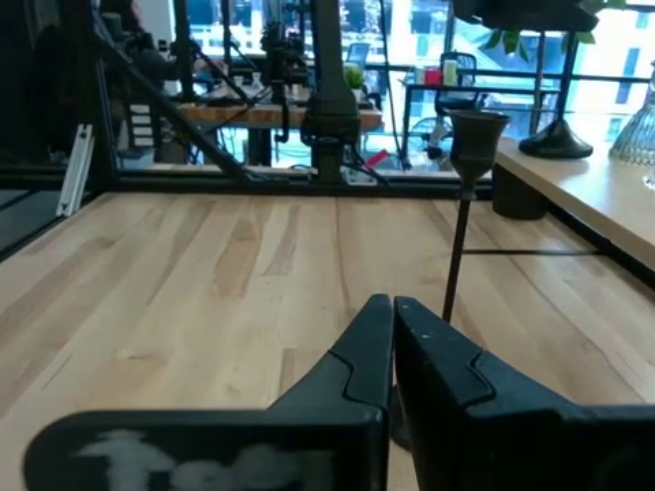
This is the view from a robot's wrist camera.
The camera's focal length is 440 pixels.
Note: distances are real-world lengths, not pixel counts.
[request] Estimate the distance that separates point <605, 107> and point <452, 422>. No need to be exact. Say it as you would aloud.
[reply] four hundred twenty-two centimetres
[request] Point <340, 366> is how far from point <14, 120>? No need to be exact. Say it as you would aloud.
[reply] ninety centimetres
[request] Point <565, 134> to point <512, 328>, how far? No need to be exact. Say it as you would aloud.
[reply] nineteen centimetres
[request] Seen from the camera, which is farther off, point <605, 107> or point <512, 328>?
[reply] point <605, 107>
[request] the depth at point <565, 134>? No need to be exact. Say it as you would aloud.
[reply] forty-one centimetres
